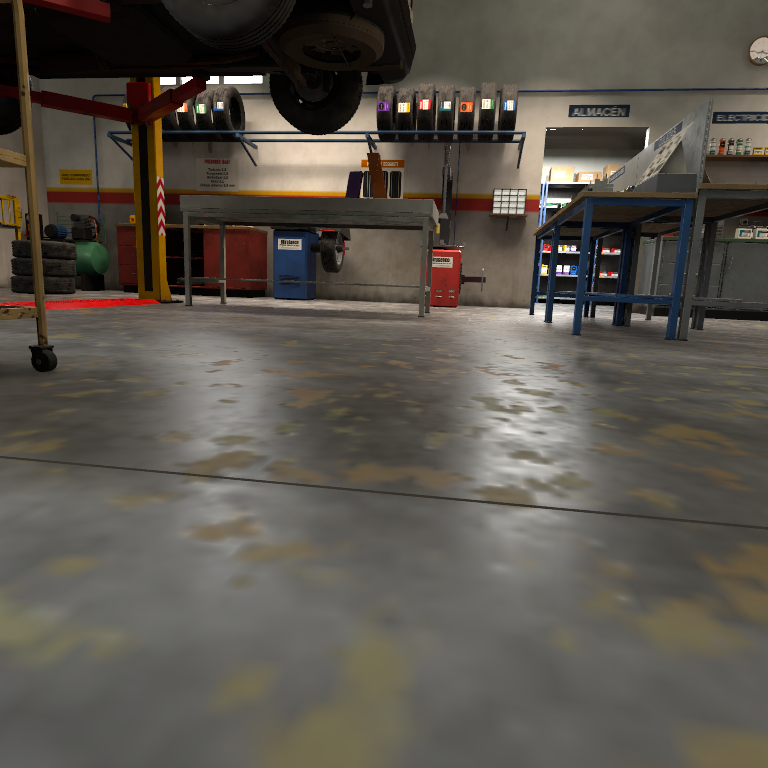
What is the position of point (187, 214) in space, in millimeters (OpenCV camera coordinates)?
(-1615, -1393, 4518)

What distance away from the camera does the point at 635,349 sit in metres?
2.544

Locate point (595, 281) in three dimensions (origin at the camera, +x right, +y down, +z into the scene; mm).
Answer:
(2047, -992, 5322)

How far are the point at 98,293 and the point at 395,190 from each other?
3882 millimetres

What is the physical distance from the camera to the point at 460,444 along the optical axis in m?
0.913

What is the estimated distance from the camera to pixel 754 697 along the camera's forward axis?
14.26 inches

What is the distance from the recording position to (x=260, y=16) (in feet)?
7.903

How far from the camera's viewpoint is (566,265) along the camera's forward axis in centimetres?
1006.1

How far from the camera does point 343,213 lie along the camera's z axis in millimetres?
4318

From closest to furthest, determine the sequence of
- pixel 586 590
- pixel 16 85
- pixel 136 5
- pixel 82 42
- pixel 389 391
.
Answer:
pixel 586 590 → pixel 389 391 → pixel 136 5 → pixel 82 42 → pixel 16 85

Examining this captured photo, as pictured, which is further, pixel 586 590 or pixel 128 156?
pixel 128 156

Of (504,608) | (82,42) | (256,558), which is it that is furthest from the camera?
(82,42)

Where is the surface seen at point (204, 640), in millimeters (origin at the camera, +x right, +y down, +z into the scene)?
(-130, 185, 398)

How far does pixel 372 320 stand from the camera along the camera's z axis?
149.30 inches

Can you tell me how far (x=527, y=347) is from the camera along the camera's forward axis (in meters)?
2.449

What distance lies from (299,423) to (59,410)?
17.96 inches

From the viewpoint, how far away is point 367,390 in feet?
4.388

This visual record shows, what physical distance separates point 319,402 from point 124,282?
697.0cm

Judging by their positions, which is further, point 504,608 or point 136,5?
point 136,5

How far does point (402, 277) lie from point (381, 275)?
11.13 inches

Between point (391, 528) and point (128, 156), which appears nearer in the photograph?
point (391, 528)

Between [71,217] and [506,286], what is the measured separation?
5.724 meters

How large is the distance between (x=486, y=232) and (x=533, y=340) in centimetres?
460.0
